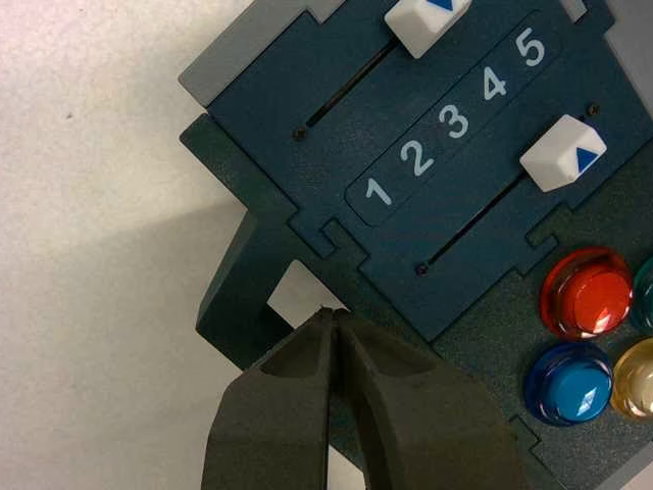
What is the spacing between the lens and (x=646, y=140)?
0.145 metres

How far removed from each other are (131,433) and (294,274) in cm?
7.3

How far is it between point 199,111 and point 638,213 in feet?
0.471

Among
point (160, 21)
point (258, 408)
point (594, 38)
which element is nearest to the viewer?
point (258, 408)

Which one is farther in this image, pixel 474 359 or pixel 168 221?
pixel 474 359

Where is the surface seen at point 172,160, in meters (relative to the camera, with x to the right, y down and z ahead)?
(-0.042, -0.023, 0.119)

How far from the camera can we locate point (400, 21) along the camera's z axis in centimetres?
11.3

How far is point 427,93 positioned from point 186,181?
2.83 inches

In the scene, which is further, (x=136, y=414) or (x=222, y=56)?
(x=136, y=414)

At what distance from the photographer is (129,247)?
0.123 meters

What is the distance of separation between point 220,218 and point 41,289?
2.14 inches

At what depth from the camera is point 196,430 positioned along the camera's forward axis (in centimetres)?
14.0

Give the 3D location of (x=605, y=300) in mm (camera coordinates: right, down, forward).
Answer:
(89, 18, 145)

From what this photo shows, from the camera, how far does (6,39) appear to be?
0.105 meters

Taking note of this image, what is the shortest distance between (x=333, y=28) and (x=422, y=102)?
32 millimetres

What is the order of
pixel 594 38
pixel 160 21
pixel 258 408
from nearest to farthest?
pixel 258 408 < pixel 160 21 < pixel 594 38

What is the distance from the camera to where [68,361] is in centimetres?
12.7

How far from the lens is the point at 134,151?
11.7 centimetres

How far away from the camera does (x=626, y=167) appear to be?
14.6 cm

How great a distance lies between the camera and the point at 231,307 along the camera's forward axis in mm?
130

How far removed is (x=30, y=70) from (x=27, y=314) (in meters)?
0.066

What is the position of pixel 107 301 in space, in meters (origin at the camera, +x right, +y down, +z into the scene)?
(-0.064, 0.016, 0.125)

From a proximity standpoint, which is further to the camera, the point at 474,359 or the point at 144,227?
the point at 474,359
